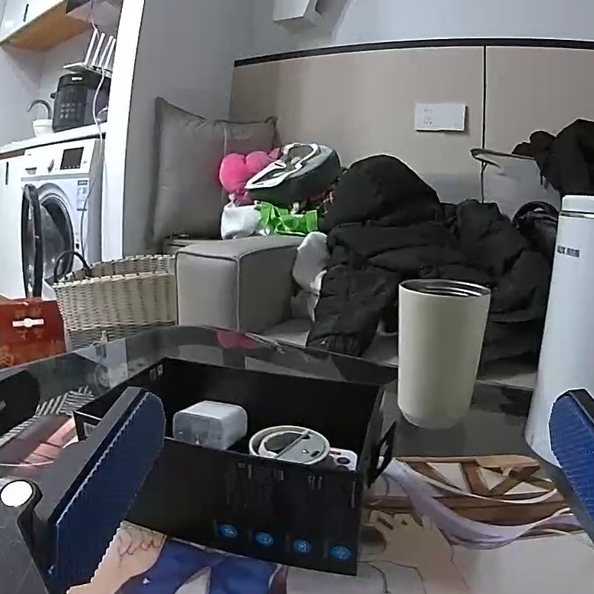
**For the cream tumbler to be deleted by the crop, which half of the frame should be trimmed off, right or left?**
right

**Which way should the camera pan to push the cream tumbler out of the frame as quickly as possible: right or left?**
left

